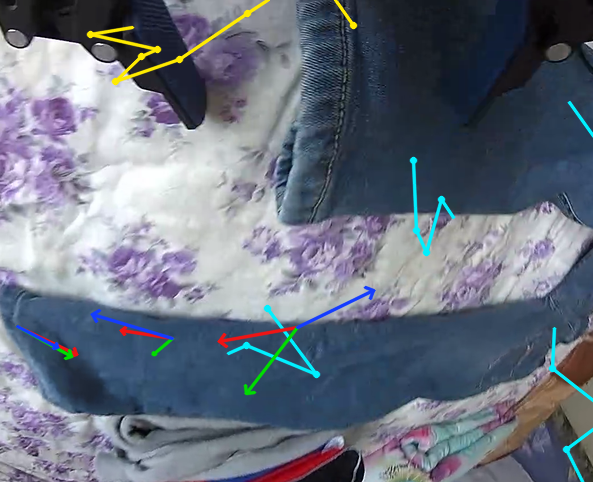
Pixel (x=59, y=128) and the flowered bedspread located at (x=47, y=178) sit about 2.5 cm from each other.
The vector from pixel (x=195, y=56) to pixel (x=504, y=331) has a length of 34.5 cm.
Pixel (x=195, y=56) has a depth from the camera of 11.1 cm.
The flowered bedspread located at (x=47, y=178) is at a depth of 12.4 cm.
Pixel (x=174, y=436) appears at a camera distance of 25.3 cm.
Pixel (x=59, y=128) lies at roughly 11.2 cm from the camera.
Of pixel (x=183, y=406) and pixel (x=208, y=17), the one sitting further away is pixel (x=183, y=406).
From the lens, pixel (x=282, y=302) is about 20.8 cm away.
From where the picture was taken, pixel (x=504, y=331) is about 29.6 cm away.
